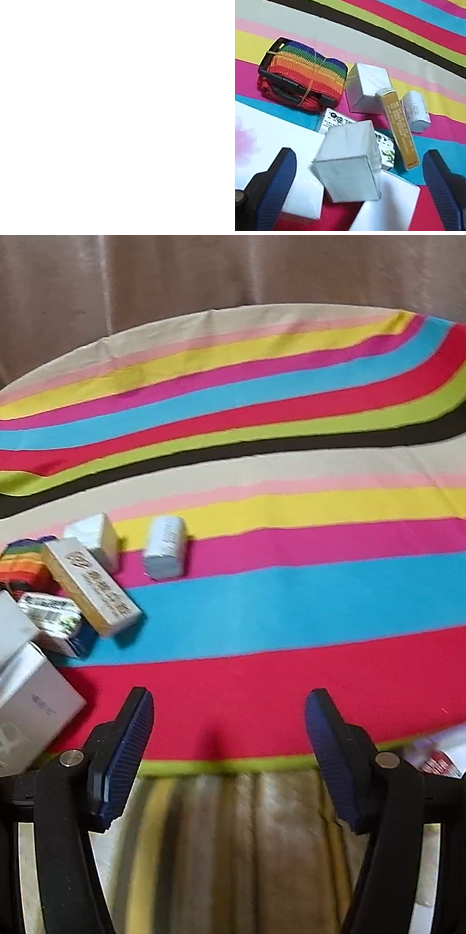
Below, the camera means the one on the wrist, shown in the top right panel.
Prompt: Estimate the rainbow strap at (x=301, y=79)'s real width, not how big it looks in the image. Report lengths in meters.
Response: 0.080 meters

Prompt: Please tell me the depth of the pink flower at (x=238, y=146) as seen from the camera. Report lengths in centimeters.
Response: 13.1 centimeters

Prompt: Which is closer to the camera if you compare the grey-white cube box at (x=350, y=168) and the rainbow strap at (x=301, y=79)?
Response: the grey-white cube box

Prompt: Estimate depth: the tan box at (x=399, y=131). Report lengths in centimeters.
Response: 20.4 centimeters

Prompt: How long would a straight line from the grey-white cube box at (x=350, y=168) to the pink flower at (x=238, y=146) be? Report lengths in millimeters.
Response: 73 millimeters

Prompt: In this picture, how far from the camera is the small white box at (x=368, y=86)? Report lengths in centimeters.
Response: 23.1 centimeters

